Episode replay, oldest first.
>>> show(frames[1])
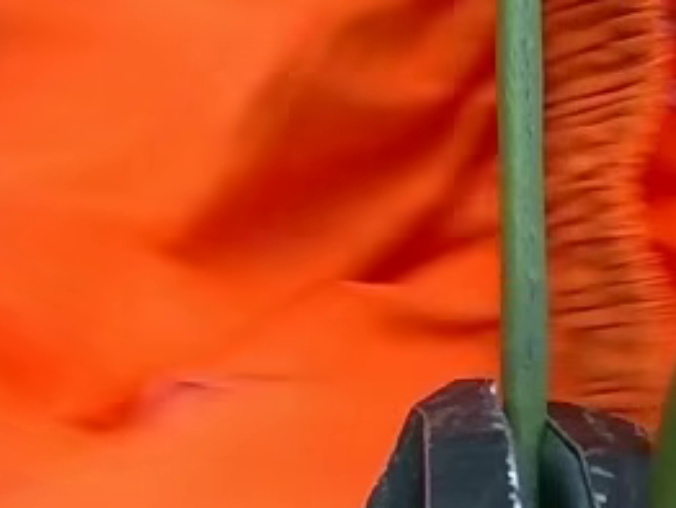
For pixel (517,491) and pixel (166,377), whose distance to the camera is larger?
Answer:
pixel (166,377)
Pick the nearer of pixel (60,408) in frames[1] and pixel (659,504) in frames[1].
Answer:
pixel (659,504) in frames[1]
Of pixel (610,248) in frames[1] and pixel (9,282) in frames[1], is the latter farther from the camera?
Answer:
yes
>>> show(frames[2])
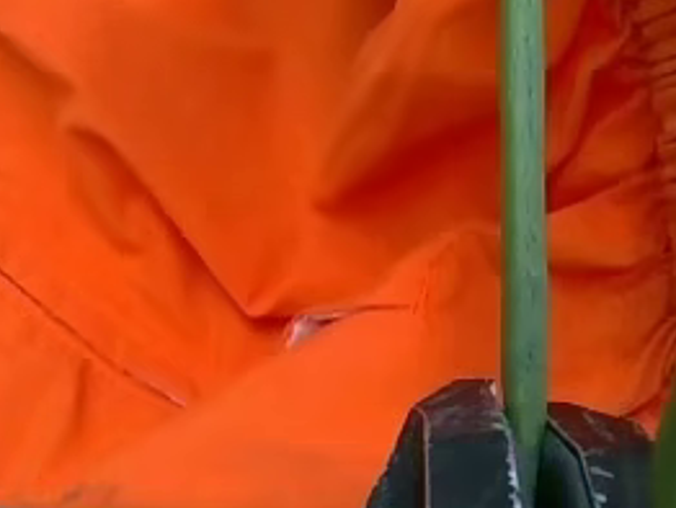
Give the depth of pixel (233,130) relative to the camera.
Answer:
19.8cm
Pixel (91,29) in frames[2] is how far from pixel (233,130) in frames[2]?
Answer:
3.1cm
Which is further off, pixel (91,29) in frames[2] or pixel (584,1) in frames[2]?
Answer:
pixel (91,29) in frames[2]
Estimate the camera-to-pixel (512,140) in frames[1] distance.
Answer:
9.1cm
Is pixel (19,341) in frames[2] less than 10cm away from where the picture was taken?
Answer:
no
